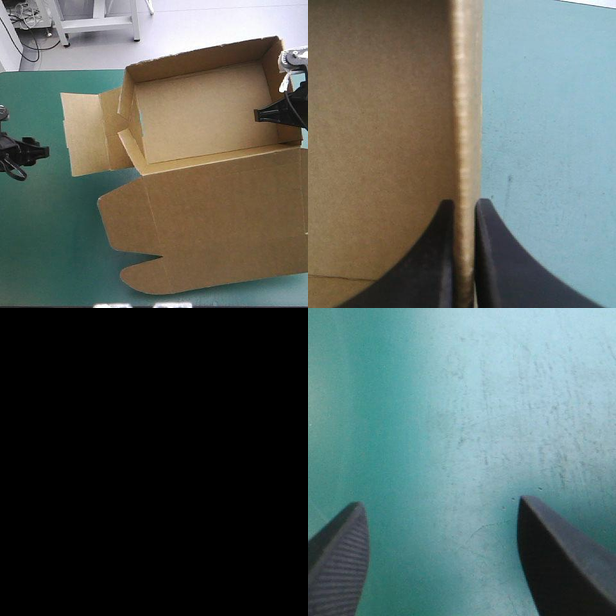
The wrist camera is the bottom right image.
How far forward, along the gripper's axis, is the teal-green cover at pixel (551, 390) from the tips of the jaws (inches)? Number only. 10.7
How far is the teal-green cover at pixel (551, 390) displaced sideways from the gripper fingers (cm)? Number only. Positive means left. -12.8
